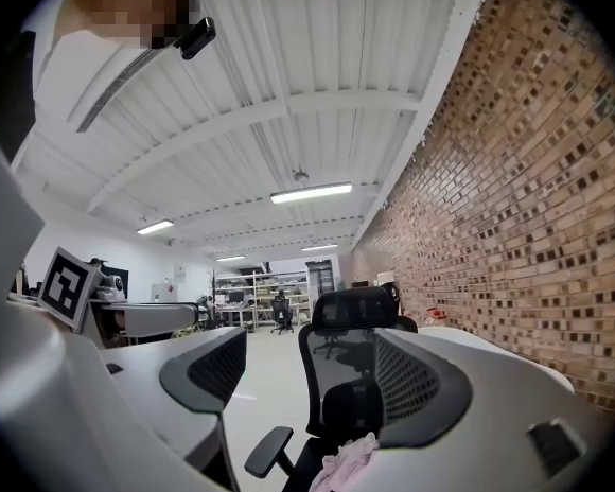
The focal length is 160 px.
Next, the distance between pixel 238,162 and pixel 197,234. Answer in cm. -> Just about 334.8 cm.
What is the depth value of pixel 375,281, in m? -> Around 3.182 m.
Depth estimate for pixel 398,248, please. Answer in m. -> Roughly 2.270 m.
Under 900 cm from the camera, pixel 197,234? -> yep
